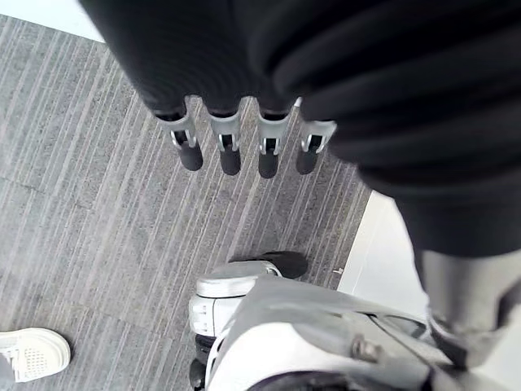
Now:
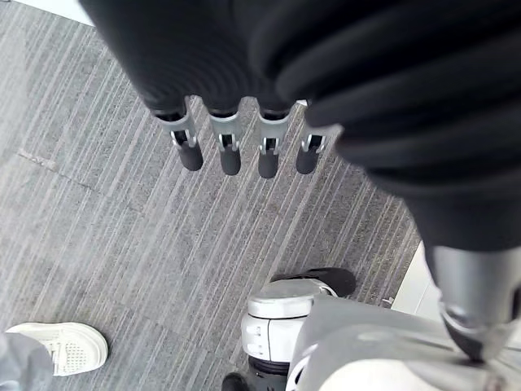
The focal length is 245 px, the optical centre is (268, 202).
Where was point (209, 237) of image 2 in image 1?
[164, 228]
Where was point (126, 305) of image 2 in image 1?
[85, 304]
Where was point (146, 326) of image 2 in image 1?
[108, 323]
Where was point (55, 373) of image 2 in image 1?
[17, 380]
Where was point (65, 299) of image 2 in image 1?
[21, 305]
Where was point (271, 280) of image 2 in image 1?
[227, 263]
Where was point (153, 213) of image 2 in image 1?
[103, 208]
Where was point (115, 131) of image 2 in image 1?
[55, 127]
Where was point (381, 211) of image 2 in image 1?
[326, 188]
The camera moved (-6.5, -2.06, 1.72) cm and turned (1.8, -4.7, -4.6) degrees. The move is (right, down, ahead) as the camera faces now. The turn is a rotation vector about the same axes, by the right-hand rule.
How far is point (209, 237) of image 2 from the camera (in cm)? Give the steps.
Match in image 1: (164, 228)
Lens distortion: small
Corrected for the turn = (164, 228) rotated by (-1.8, 4.7, 4.6) degrees = (185, 227)
Shift in x = 185 - 209 = -24 px
Pixels from centre = 185 - 268 = -83 px
Depth = (focal length * move right - pixels from centre * move ahead) / shift = (245 * (-6.5) - (-83) * 1.72) / (-24) = (-1592.5 - (-142.76)) / (-24) = -1449.74 / (-24) = 60.4 cm
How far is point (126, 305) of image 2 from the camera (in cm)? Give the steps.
Match in image 1: (85, 304)
Lens distortion: small
Corrected for the turn = (85, 304) rotated by (-1.8, 4.7, 4.6) degrees = (105, 293)
Shift in x = 105 - 126 = -21 px
Pixels from centre = 105 - 268 = -163 px
Depth = (focal length * move right - pixels from centre * move ahead) / shift = (245 * (-6.5) - (-163) * 1.72) / (-21) = (-1592.5 - (-280.36)) / (-21) = -1312.14 / (-21) = 62.5 cm
